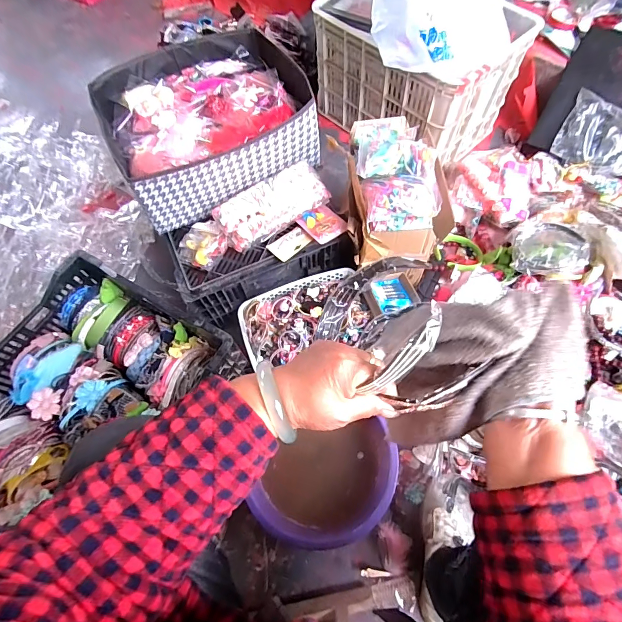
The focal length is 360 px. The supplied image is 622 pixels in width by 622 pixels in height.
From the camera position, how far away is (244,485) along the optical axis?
292 millimetres

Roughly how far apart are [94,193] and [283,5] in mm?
1080

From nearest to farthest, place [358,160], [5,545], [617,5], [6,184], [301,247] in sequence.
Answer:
[5,545] < [358,160] < [301,247] < [6,184] < [617,5]

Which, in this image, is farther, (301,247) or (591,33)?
(591,33)

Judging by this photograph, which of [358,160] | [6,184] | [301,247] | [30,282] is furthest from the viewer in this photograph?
[6,184]

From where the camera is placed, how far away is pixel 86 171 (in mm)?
1003

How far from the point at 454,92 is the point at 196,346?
32.21 inches

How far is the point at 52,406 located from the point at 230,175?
55.4 centimetres

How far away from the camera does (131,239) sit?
98.9 centimetres

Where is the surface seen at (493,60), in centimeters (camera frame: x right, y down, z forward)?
(43.4, -59.6, 85.7)

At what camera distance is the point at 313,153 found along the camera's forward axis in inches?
31.85

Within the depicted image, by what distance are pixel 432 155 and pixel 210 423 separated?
0.635 meters

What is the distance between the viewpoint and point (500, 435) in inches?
11.25

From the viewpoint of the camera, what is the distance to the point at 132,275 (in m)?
0.944

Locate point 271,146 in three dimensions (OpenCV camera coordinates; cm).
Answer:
(-7.8, -32.0, 70.3)

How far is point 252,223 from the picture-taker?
2.375 ft

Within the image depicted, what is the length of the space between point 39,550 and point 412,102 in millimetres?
1085

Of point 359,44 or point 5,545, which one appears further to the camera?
point 359,44

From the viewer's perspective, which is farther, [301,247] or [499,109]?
[499,109]

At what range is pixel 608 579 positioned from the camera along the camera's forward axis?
0.224m

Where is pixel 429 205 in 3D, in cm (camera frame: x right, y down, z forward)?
(23.4, -20.8, 71.2)

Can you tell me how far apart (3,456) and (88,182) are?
72.2 cm

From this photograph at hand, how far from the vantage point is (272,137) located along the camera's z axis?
2.239ft
